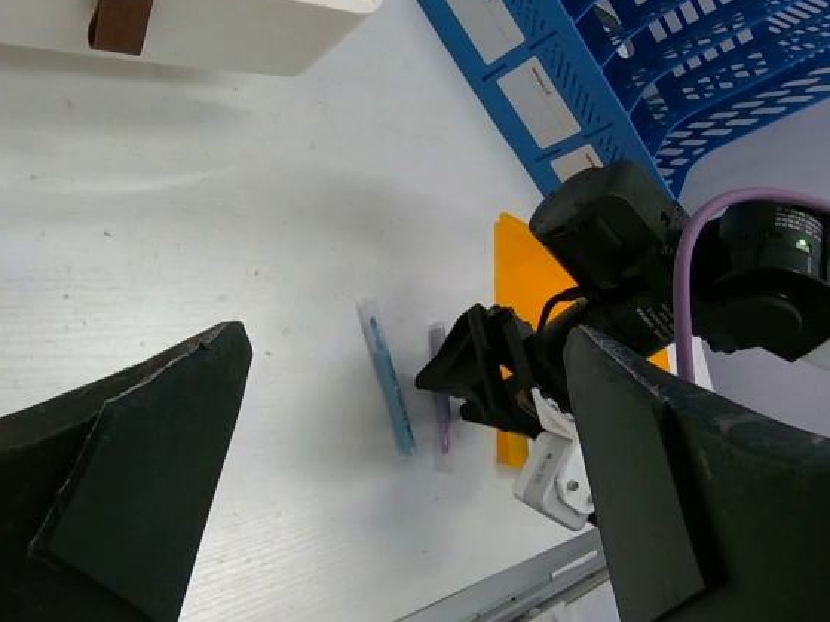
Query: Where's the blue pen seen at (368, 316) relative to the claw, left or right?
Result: left
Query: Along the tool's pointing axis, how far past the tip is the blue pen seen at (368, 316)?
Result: ~17.5 cm
